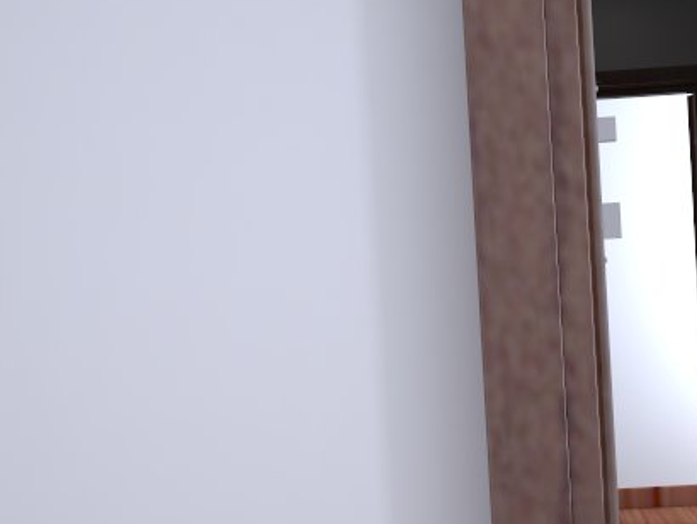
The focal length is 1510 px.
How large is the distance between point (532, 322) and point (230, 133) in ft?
0.89

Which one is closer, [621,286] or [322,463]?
[322,463]

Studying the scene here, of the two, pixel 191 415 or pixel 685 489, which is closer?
pixel 191 415

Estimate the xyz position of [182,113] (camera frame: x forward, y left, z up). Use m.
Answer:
(1.14, 0.12, 0.11)

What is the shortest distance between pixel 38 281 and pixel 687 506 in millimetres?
2774

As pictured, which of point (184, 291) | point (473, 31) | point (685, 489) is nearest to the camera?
point (473, 31)

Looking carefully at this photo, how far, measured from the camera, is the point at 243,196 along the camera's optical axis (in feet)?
3.73

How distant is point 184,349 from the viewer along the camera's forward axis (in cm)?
114

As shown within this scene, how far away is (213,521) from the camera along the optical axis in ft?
3.70

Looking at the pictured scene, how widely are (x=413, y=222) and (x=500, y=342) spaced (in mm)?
122

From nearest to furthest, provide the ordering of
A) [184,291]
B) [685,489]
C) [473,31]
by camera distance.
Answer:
[473,31] < [184,291] < [685,489]

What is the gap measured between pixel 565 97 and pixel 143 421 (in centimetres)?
39

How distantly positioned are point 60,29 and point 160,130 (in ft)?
0.35

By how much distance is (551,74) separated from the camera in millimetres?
1064

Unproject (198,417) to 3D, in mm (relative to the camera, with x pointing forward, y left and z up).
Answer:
(1133, 112, -117)

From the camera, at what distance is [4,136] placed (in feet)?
3.80

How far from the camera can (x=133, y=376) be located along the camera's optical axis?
1.14 meters

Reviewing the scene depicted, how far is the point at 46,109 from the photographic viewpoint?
3.80 ft

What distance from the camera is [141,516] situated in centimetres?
113

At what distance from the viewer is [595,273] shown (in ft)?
3.56

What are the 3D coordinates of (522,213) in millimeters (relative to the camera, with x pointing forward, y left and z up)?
(1058, -123, 34)

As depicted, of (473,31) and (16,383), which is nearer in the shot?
(473,31)

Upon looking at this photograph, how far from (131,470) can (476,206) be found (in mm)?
328
